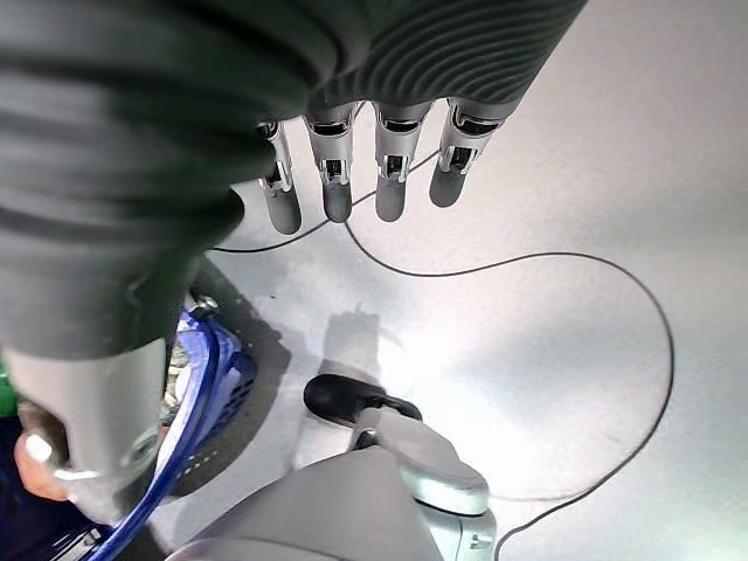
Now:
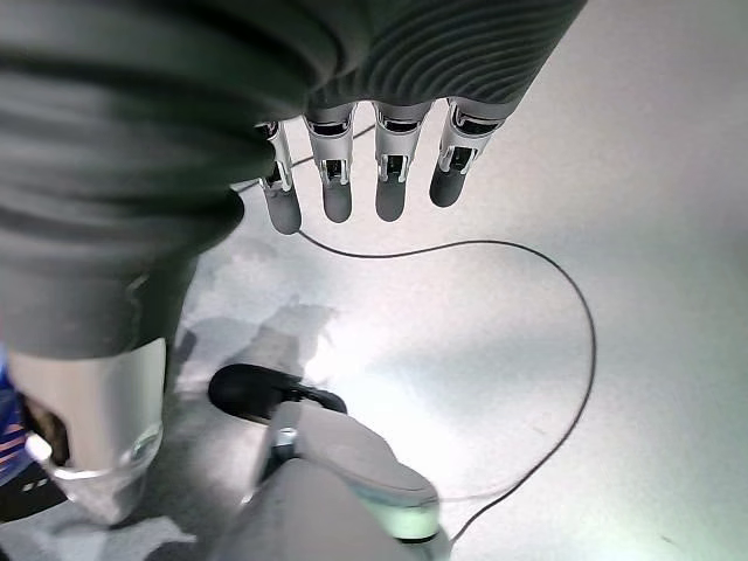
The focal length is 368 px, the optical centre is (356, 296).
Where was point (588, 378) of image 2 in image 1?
[666, 386]
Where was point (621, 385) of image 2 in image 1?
[703, 392]
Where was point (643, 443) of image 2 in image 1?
[728, 451]
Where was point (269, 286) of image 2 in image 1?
[347, 307]
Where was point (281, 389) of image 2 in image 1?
[364, 398]
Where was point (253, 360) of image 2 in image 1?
[338, 371]
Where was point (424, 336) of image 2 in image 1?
[492, 347]
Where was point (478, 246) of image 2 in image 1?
[545, 258]
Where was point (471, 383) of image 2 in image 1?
[542, 392]
